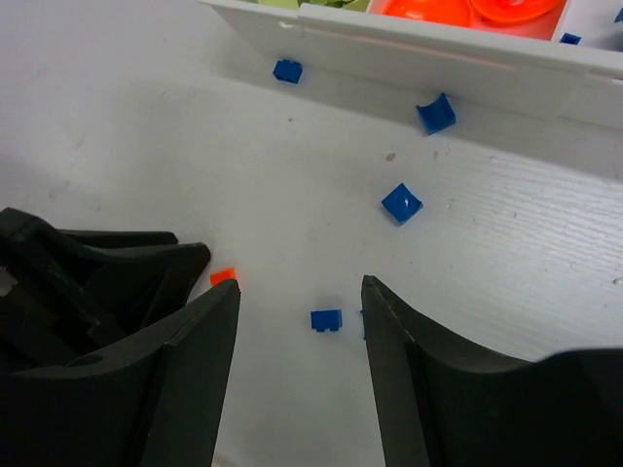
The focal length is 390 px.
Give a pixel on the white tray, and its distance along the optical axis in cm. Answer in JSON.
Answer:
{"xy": [437, 56], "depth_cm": 17.3}

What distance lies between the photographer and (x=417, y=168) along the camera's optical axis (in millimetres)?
214

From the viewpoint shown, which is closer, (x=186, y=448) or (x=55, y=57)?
(x=186, y=448)

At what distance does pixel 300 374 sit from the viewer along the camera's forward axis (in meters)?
0.219

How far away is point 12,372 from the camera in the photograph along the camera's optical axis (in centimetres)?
14.4

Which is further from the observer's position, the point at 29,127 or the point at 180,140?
the point at 29,127

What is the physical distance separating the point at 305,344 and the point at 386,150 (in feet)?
0.398

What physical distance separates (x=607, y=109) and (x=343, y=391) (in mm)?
184

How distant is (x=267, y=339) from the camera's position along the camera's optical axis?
229mm

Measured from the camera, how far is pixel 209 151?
0.867 ft

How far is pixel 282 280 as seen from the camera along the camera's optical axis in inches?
9.11

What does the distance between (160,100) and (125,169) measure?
0.191 feet

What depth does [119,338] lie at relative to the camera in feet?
0.570

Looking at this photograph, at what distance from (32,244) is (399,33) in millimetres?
166

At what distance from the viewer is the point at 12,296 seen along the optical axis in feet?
0.454

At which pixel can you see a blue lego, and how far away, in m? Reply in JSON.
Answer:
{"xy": [326, 318], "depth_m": 0.212}

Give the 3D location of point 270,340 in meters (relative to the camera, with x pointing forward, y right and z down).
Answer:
(0.229, -0.026, 0.062)

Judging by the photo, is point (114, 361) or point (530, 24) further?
point (530, 24)

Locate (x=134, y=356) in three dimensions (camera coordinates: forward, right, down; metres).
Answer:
(0.075, -0.035, 0.024)
